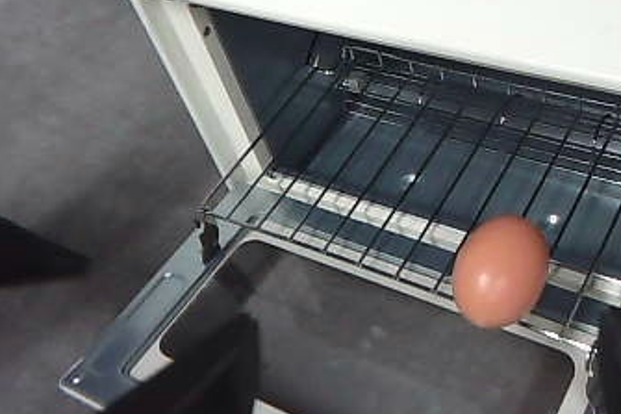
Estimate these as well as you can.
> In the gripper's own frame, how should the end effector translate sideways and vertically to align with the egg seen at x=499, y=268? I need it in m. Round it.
right by 0.04 / down by 0.14
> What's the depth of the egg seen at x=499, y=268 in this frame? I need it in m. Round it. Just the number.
0.41
